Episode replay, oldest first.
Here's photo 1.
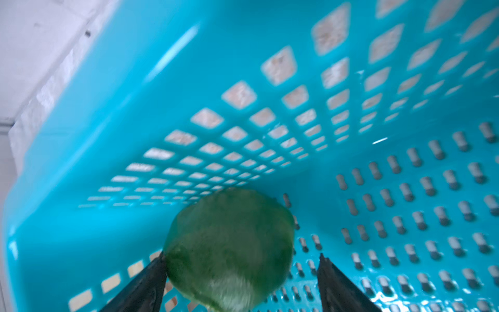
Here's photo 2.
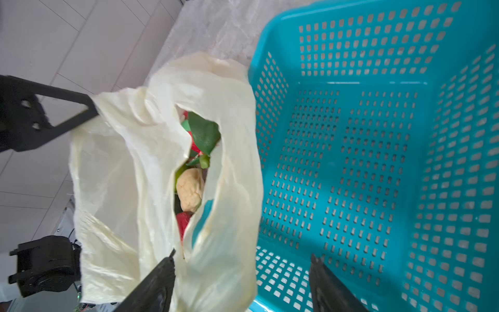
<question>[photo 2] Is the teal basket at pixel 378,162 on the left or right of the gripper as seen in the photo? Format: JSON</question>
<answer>{"estimate": "right"}</answer>
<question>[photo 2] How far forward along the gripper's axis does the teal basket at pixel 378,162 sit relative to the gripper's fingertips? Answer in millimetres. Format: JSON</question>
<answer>{"estimate_mm": 157}</answer>
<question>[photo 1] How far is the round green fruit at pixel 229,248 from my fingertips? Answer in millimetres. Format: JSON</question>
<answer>{"estimate_mm": 14}</answer>
